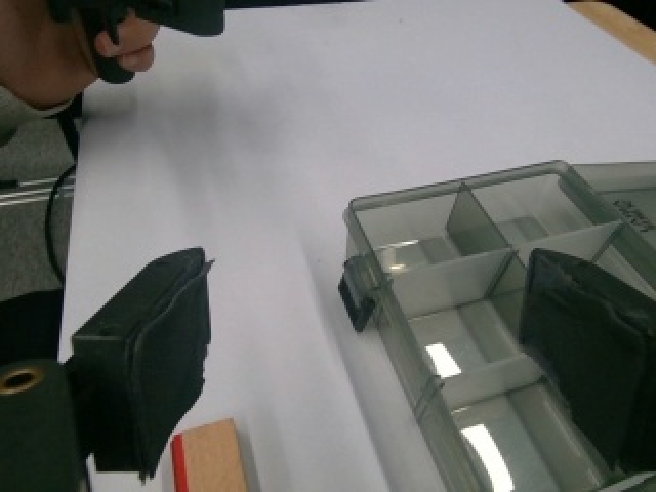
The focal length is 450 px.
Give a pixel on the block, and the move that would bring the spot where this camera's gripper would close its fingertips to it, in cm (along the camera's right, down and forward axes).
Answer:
(212,456), offset (-5.2, 7.2, 5.3)

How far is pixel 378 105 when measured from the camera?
0.348 meters

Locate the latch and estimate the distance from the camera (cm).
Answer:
(351, 292), 21.0 cm

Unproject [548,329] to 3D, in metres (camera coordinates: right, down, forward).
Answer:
(0.043, 0.016, 0.087)

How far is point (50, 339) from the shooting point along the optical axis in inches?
12.61

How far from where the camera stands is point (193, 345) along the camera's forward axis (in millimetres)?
84

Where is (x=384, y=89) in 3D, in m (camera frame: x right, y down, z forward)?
(0.046, -0.128, 0.364)

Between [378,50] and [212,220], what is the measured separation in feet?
0.801

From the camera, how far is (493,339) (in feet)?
0.723

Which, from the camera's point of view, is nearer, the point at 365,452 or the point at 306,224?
the point at 365,452

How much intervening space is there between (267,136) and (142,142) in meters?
0.085

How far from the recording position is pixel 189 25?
198 mm

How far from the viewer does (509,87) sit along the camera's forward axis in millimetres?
378

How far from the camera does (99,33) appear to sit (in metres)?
0.246

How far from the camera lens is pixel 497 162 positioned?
31.2 cm

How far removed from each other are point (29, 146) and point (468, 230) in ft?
4.812

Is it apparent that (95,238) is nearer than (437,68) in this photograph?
Yes

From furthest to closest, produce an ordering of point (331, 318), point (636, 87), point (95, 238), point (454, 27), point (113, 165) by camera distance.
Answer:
point (454, 27) > point (636, 87) > point (113, 165) > point (95, 238) > point (331, 318)

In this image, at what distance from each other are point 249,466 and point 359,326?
0.077 m
